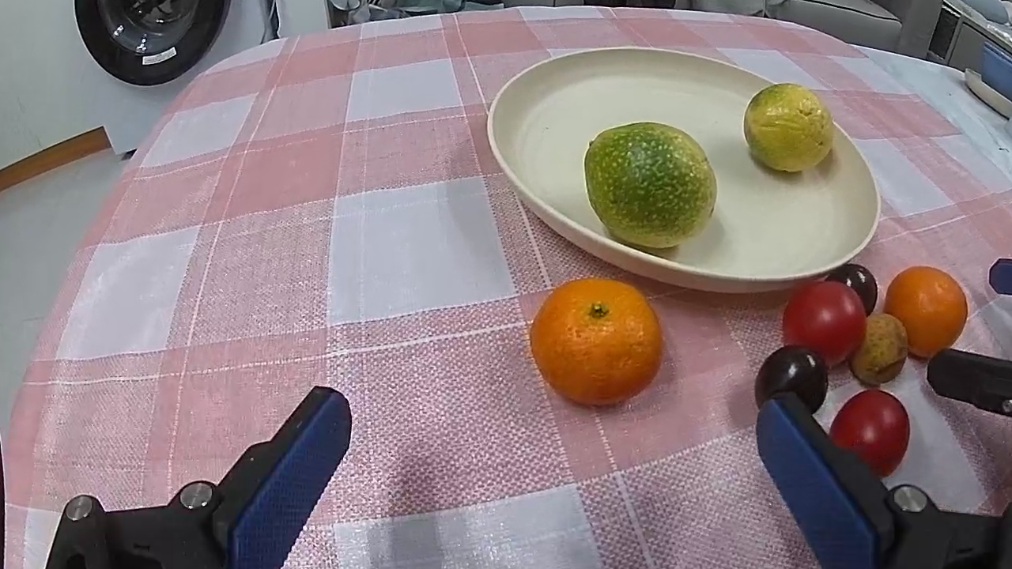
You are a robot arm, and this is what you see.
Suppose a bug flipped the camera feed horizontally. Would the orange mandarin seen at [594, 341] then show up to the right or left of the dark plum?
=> right
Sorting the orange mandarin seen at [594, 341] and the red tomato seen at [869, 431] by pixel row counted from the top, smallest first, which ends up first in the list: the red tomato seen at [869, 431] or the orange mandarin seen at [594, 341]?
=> the orange mandarin
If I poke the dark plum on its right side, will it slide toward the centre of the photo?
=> yes
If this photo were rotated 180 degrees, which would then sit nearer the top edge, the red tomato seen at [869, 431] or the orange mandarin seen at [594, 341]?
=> the red tomato
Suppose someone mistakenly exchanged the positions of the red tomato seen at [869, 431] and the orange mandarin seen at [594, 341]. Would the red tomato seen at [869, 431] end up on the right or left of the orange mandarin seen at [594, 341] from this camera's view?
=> left
